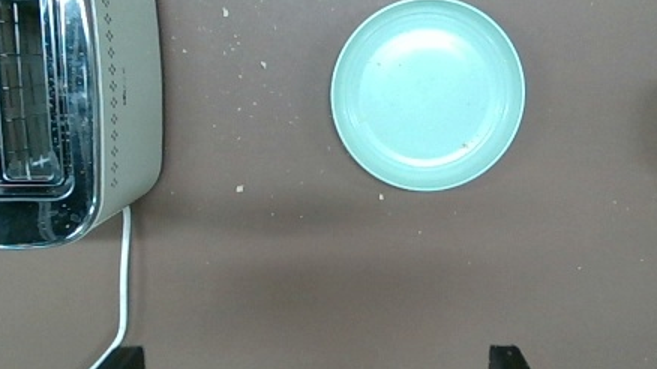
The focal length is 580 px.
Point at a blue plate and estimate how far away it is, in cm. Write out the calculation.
Location: (429, 75)
Edge pixels: (332, 94), (524, 94)
Size in pixels = 524 - 332 = 192 px
Actual size ≈ 19.8 cm
Depth = focal length · actual size / size in pixels = 580 · 19.8 / 192 = 59.8 cm
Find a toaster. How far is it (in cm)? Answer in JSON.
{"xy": [18, 45], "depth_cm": 44.2}
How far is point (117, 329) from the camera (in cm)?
63.8
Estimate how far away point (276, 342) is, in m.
0.647
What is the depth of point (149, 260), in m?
0.629
